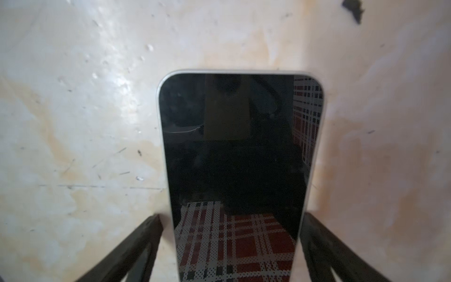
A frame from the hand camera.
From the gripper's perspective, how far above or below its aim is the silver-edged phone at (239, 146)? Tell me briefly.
Roughly 4.8cm up.
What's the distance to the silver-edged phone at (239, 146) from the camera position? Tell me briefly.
I'd estimate 8.1cm.
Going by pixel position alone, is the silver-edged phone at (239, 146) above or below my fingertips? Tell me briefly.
The silver-edged phone at (239, 146) appears above the fingertips in the picture.
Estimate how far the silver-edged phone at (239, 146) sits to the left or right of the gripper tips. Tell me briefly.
Maybe 0.5cm right.
